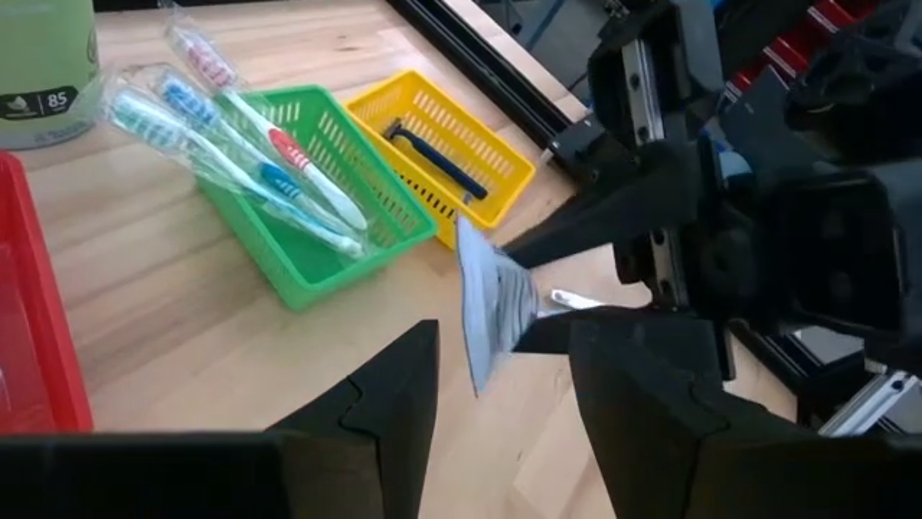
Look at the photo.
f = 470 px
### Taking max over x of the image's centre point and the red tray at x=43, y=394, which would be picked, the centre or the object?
the centre

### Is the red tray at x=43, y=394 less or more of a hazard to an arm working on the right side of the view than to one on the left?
less

